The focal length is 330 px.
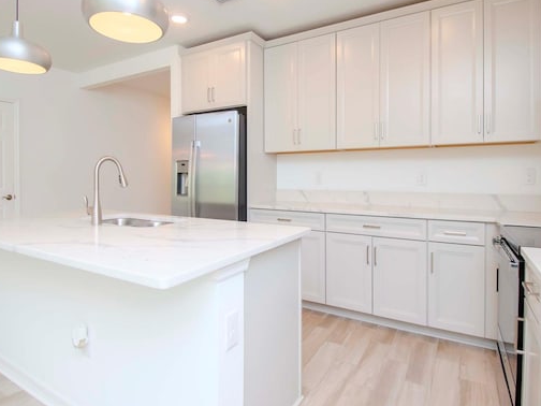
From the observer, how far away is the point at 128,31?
1488 mm

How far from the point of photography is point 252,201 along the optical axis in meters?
3.14

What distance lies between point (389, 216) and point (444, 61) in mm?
1240

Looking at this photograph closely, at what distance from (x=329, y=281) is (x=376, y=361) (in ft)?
2.43

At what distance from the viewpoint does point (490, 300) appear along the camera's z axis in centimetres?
224

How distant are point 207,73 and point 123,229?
211 cm

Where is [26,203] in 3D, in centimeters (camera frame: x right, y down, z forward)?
(-293, 0, 390)

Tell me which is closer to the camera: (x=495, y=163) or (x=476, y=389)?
(x=476, y=389)

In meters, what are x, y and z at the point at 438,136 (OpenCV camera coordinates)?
(1.28, -0.51, 2.56)

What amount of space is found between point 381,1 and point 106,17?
2.16 meters

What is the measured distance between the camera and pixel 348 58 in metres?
2.83

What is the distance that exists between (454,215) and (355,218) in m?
0.67

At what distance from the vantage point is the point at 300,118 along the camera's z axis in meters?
3.11

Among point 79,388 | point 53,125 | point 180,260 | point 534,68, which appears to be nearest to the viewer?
point 180,260

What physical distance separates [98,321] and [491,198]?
9.25ft

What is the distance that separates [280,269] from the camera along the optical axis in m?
1.56

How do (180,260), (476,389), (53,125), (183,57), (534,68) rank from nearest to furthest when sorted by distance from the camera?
(180,260) → (476,389) → (534,68) → (183,57) → (53,125)

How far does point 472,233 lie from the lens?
226 cm

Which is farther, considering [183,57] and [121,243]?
[183,57]

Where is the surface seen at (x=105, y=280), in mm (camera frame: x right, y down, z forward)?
(-711, 332, 1430)

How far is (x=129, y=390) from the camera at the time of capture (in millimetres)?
1407

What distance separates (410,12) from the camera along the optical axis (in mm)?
2560
